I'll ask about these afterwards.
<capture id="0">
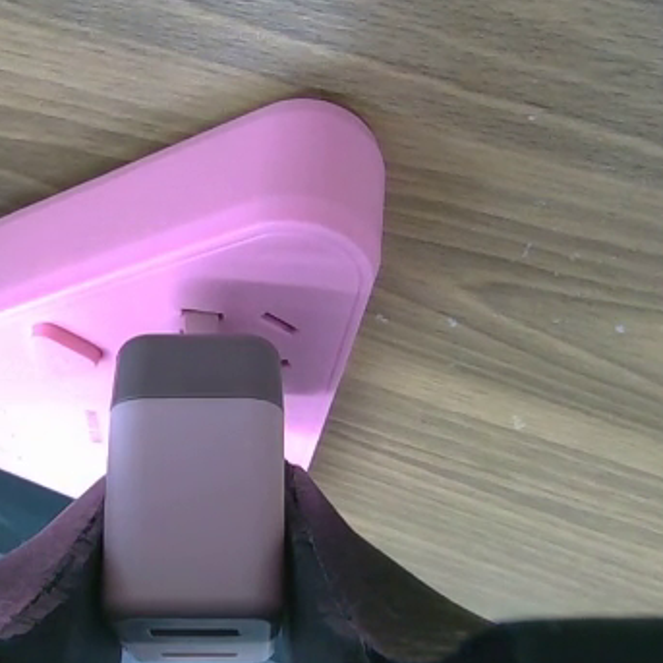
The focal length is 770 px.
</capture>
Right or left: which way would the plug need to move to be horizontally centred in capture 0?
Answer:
right
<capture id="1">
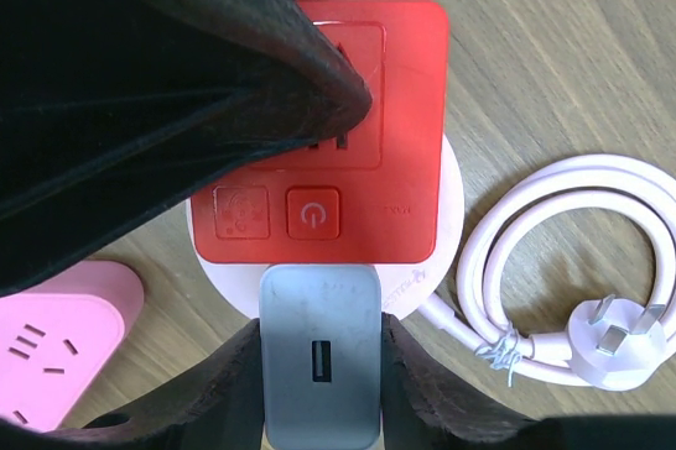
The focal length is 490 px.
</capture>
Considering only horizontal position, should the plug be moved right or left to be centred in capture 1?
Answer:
left
